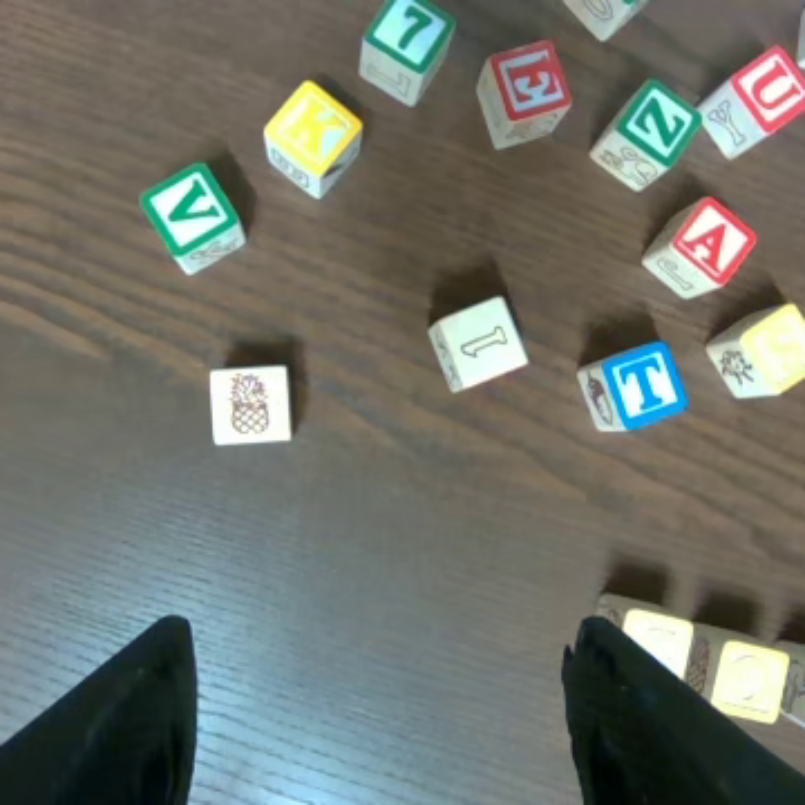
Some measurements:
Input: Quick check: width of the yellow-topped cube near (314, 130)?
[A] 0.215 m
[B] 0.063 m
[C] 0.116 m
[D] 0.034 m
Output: [D] 0.034 m
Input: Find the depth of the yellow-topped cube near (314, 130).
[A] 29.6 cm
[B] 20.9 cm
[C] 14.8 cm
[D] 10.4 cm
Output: [A] 29.6 cm
